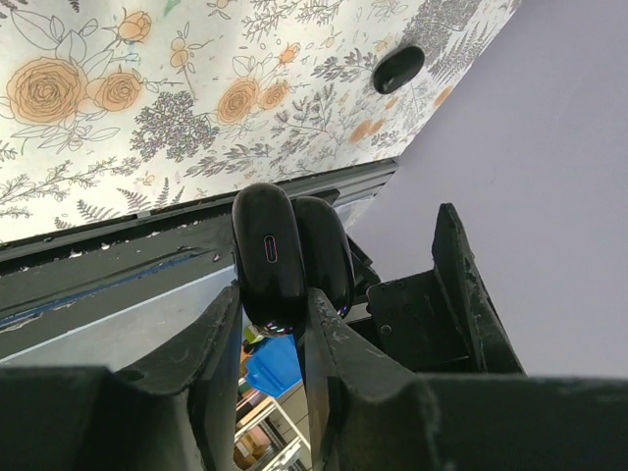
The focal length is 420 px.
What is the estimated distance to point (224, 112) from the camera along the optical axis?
1.069 ft

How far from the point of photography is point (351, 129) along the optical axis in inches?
20.98

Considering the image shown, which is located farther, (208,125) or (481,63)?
(481,63)

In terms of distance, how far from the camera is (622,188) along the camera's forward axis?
644 millimetres

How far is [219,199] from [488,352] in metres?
0.306

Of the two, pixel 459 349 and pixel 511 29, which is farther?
pixel 511 29

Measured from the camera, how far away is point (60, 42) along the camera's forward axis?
0.194 metres

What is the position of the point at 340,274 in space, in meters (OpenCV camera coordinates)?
(0.010, 0.015, 0.160)

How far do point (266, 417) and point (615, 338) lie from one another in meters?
4.019

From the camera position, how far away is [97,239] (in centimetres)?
33.0

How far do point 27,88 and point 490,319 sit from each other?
9.60 inches

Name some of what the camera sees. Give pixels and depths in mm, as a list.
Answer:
- glossy black oval charging case (270, 245): 140 mm

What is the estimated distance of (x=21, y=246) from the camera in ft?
0.896

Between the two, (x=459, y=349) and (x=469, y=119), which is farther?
(x=469, y=119)

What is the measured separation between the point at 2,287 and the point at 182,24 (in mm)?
226

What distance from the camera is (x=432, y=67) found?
1.865 ft

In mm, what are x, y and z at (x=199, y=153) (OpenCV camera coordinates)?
(-95, -68, 342)

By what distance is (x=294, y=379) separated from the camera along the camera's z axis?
0.988m
